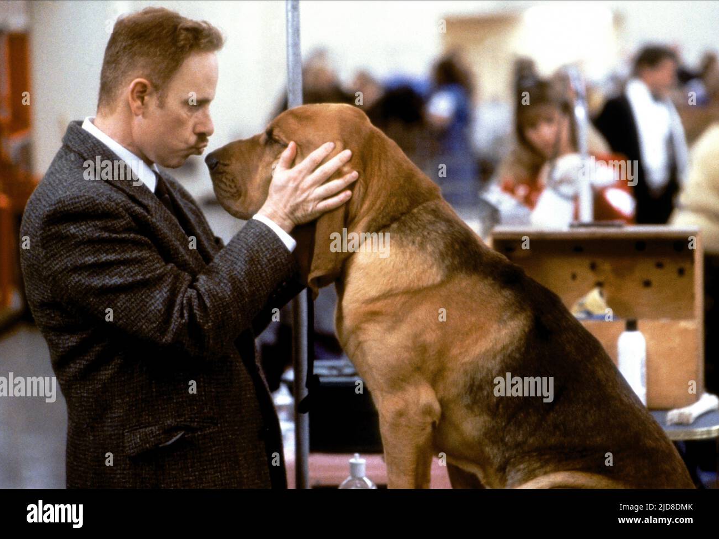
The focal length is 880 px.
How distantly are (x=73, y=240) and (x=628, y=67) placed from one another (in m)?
4.94

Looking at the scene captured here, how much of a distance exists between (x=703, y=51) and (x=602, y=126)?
2.34 feet

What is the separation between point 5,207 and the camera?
674 cm

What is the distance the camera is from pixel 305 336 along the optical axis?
245 cm

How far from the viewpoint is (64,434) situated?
531 cm

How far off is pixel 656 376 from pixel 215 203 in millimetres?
1748

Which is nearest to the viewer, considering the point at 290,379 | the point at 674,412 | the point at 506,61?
the point at 674,412

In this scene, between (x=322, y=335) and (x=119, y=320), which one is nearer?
(x=119, y=320)

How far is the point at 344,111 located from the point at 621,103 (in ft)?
13.0

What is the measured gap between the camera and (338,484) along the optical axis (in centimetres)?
273

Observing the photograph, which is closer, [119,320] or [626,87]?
[119,320]

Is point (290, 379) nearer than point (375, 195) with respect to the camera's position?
No

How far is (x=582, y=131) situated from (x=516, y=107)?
5.40ft

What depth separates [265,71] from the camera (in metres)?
5.80

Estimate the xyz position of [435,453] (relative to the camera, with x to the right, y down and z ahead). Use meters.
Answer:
(0.18, 0.43, 2.06)

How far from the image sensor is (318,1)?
5938mm

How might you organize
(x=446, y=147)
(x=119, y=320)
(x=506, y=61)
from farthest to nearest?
(x=506, y=61)
(x=446, y=147)
(x=119, y=320)

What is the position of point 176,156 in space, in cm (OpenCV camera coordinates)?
(-43, -27, 208)

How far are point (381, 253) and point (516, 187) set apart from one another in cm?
247

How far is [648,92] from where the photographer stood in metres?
5.55

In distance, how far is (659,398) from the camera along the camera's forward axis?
2.68 metres

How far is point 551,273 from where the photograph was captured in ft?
9.33

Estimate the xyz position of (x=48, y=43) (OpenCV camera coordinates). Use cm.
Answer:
(-153, -111, 434)
